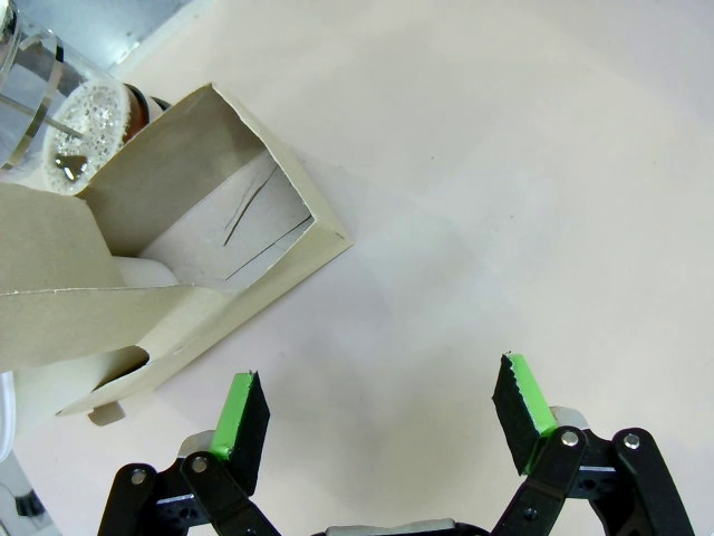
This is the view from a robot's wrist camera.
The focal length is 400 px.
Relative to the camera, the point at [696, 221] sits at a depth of 210 millimetres.
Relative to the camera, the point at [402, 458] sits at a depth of 232 millimetres.
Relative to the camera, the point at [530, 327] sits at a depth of 226 millimetres.
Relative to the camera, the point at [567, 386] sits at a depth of 220 millimetres.
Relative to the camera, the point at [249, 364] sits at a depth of 250 millimetres.
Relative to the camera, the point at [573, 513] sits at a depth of 212 millimetres.
